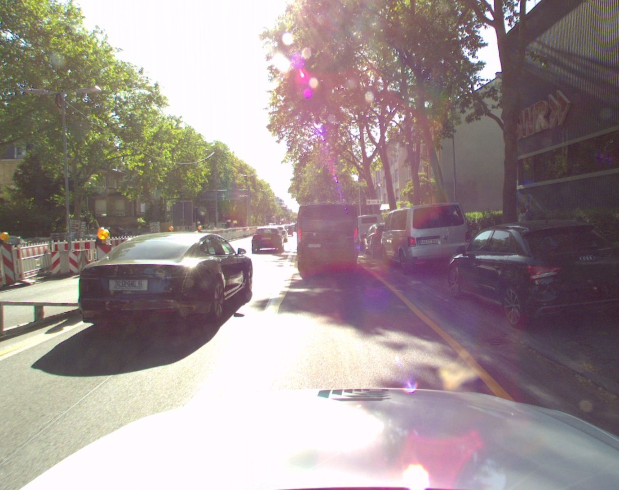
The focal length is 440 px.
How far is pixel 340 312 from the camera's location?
7.60 meters

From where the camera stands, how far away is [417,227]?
1177 cm

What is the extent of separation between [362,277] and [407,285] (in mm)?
1867

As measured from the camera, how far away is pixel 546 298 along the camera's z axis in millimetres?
5413

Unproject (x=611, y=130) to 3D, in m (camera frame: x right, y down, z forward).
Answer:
(12.64, -4.70, 16.91)

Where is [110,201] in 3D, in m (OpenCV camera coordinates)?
(-27.88, -6.20, 64.60)

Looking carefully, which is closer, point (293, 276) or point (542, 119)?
point (293, 276)

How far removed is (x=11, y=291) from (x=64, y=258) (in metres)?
3.32

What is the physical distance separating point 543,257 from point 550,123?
19.3 meters

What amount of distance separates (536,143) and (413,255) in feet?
52.0

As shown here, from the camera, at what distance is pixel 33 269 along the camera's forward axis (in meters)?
14.3

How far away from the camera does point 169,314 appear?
617 centimetres

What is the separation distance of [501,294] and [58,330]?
668 centimetres

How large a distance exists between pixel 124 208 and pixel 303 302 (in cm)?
6384

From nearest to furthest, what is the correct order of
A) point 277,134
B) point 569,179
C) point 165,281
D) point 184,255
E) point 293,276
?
point 165,281 → point 184,255 → point 293,276 → point 569,179 → point 277,134

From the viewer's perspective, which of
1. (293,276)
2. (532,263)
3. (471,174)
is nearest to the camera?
(532,263)

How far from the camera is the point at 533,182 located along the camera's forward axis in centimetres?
2353

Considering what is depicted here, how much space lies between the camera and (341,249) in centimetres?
1382

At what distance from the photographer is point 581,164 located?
19.1 m

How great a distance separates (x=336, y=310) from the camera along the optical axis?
773 cm

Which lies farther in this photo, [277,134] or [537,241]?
[277,134]

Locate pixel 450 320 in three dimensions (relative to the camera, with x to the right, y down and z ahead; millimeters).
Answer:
(2203, 1144, 6628)
